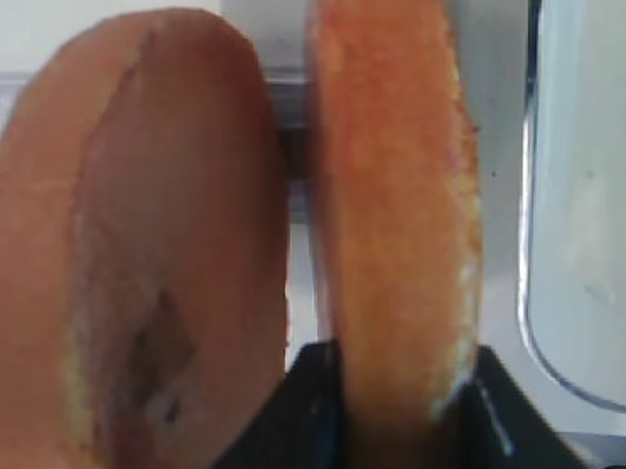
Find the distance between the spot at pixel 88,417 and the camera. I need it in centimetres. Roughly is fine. 11
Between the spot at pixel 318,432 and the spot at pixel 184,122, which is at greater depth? spot at pixel 184,122
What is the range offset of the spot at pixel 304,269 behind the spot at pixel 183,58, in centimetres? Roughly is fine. 8
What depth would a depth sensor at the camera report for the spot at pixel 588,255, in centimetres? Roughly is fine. 19
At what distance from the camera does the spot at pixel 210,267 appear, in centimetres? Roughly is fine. 14
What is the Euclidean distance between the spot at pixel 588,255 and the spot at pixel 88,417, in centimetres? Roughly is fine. 12
